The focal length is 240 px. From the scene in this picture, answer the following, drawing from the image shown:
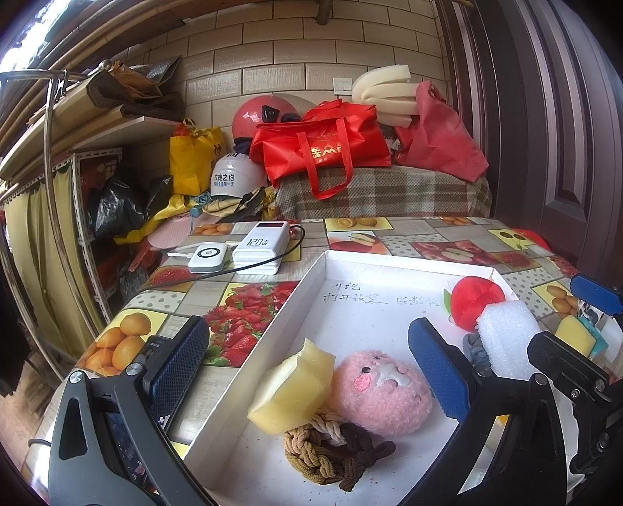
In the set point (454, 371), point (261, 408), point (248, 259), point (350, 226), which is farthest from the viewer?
point (350, 226)

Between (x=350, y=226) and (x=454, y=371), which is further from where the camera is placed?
(x=350, y=226)

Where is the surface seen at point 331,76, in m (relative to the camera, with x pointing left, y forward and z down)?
(-0.102, 0.806, -0.755)

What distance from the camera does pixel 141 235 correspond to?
0.770 meters

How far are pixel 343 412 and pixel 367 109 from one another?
28.97 inches

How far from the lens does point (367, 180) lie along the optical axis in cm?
66.5

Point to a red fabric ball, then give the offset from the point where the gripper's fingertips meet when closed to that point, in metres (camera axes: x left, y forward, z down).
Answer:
[473, 302], offset (-0.165, 0.064, 0.012)

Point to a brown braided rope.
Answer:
(323, 452)

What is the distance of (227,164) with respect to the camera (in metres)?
0.745

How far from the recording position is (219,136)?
2.667 feet

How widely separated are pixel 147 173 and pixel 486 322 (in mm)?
1231

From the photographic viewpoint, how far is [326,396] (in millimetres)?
122

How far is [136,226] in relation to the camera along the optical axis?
696 millimetres

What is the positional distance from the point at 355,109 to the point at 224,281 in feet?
2.031

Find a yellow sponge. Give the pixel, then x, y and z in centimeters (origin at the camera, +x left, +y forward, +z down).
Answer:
[290, 389], at (0.9, 11.2, 7.0)

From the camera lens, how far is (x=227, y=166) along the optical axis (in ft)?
2.441

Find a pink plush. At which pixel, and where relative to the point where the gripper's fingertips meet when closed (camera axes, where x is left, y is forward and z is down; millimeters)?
[384, 393], offset (-45, -12, 46)

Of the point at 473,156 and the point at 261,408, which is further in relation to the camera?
the point at 473,156

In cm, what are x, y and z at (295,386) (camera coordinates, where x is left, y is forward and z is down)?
(0.6, 11.3, 6.9)

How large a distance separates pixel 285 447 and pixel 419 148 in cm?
78.9

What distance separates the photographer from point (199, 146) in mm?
701

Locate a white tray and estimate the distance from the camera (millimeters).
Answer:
[312,273], 280 millimeters
